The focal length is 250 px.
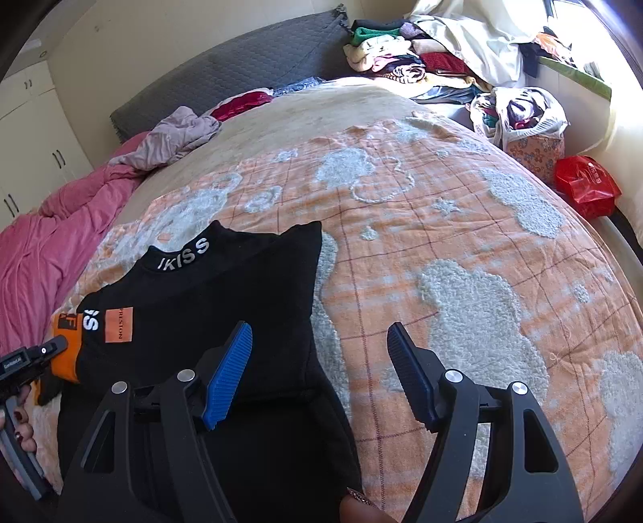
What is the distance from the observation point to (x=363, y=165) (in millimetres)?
356

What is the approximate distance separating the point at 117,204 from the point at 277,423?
103.5 centimetres

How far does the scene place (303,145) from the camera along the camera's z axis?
0.499 metres

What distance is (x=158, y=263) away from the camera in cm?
30.4

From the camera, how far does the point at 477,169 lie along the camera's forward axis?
27.7 cm

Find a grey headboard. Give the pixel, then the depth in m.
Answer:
(241, 64), 1.337 m

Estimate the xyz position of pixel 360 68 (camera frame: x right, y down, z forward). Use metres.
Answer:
(0.267, -1.270, 1.225)

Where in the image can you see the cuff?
(66, 346)

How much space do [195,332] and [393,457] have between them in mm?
198

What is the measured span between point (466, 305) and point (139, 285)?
0.395 metres

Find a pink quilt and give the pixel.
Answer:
(48, 241)

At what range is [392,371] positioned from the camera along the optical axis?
148mm

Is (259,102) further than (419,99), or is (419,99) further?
(259,102)

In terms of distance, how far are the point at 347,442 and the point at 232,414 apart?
3.49 inches

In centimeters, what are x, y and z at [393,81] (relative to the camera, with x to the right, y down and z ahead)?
(40.2, -99.5, 103.0)

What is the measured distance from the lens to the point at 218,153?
27.27 inches

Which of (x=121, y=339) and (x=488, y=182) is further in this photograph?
(x=488, y=182)

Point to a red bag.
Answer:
[587,185]

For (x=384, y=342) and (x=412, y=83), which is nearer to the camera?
(x=384, y=342)

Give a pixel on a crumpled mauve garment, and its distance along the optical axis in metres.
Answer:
(177, 133), 0.868 metres

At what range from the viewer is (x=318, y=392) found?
140 millimetres

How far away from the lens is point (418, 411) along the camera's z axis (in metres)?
0.069
